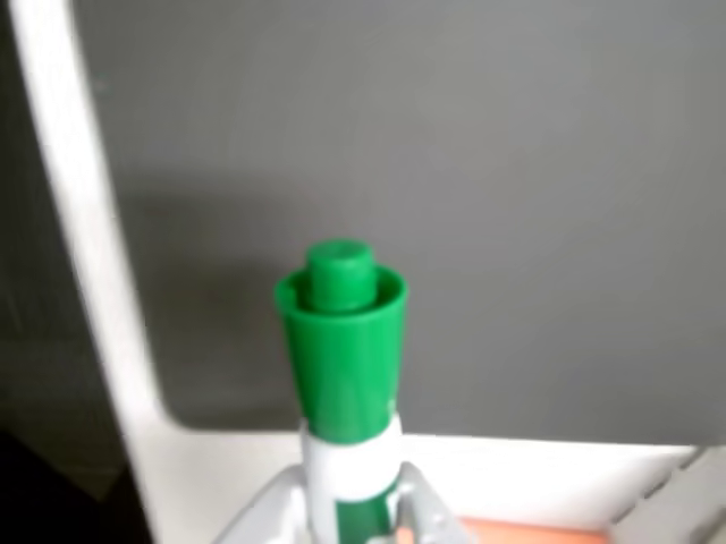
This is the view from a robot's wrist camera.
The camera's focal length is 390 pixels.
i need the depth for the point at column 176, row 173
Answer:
about 8.7 cm
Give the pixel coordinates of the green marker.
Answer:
column 342, row 350
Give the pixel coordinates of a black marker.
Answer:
no black marker in view
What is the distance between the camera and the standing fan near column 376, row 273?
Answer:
standing fan not visible
